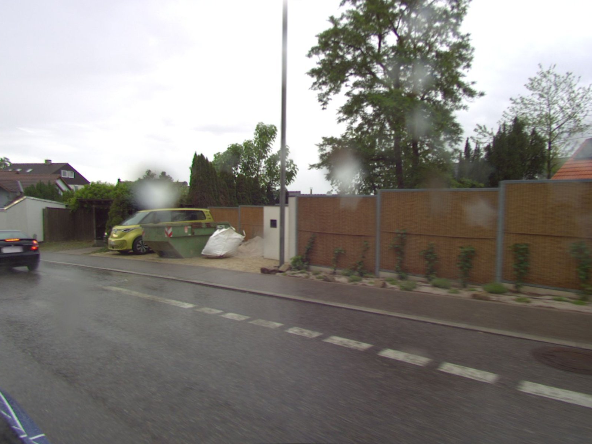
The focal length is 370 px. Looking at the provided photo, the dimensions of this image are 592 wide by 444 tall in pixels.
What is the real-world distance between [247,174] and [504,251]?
23.4 metres

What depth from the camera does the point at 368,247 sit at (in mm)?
8484

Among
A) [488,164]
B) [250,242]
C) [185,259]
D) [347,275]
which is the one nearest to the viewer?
[347,275]

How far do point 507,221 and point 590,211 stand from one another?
1.18 metres

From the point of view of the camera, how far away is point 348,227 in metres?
8.84

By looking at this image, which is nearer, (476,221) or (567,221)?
(567,221)

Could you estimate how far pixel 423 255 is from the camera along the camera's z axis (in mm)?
7648

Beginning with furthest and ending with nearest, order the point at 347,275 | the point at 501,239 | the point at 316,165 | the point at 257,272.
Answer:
1. the point at 316,165
2. the point at 257,272
3. the point at 347,275
4. the point at 501,239

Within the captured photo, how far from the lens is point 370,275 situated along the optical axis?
8.37 m

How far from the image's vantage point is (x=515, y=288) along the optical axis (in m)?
6.43

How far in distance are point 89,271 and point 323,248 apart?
22.5 ft

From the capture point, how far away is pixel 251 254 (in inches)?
522

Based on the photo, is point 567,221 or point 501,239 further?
point 501,239

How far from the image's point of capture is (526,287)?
6415mm

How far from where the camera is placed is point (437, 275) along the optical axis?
24.5ft

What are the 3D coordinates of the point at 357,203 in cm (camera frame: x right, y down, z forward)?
(145, -42, 863)

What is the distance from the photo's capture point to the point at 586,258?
5855 mm

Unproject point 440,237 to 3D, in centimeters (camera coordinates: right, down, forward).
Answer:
(291, 30, 741)

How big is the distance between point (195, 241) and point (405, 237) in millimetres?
8469

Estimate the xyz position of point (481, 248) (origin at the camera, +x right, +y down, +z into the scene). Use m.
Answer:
(3.49, 0.48, 6.89)

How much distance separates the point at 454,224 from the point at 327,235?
10.3ft

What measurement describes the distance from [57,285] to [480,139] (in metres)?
28.1

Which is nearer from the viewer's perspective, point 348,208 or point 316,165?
point 348,208
